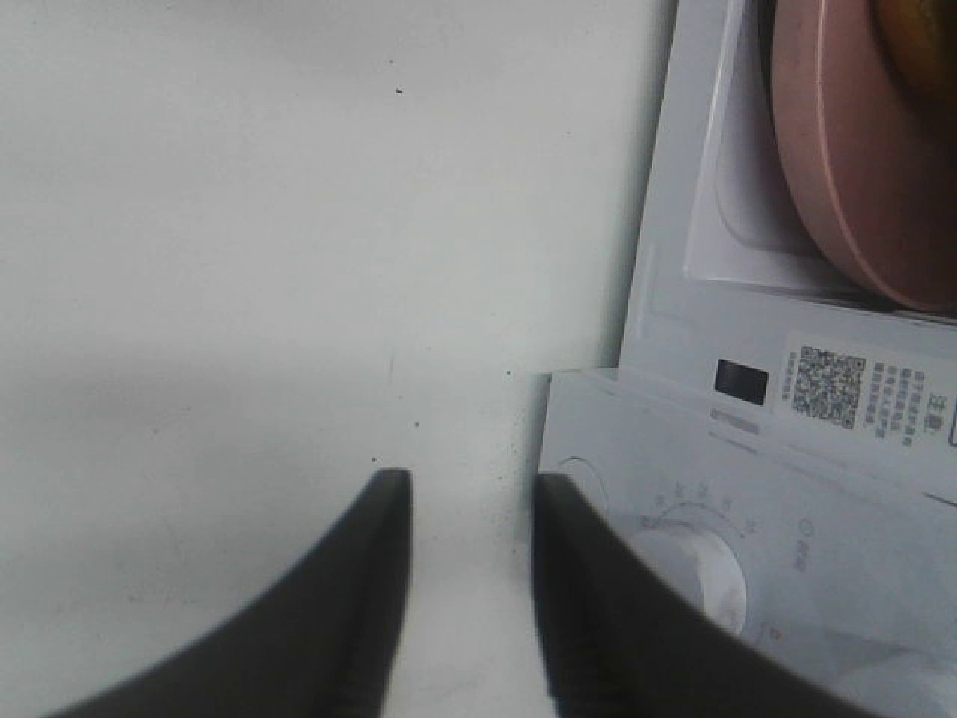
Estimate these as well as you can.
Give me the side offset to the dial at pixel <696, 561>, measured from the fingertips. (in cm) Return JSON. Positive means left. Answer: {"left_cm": -6.4}
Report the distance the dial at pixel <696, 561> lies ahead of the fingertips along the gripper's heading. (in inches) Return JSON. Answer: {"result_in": 3.0}
